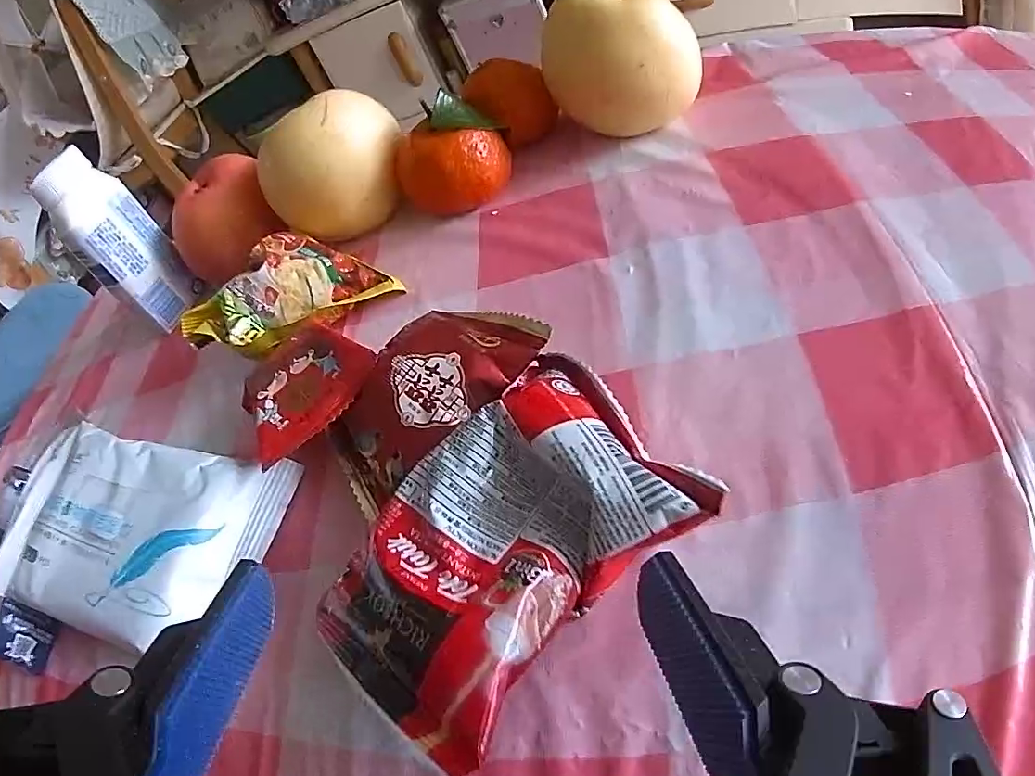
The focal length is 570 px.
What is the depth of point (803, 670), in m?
0.07
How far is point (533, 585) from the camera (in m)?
0.12
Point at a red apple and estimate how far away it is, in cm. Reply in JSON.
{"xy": [222, 213], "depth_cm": 28.4}
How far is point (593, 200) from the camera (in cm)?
23.1
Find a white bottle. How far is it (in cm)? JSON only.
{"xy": [98, 218], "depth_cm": 27.0}
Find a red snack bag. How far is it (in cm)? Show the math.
Location: (300, 389)
Edge pixels: (256, 424), (358, 343)
Size in pixels = sqrt((358 - 256)**2 + (424 - 343)**2) = 130 px
Real size ~ 4.7 cm
Distance from the camera = focal length * real size / size in pixels = 570 * 4.7 / 130 = 20.6 cm
